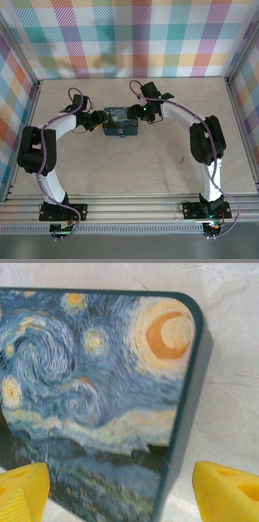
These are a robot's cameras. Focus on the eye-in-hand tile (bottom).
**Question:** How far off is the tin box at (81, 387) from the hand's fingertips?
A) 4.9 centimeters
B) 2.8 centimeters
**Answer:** A

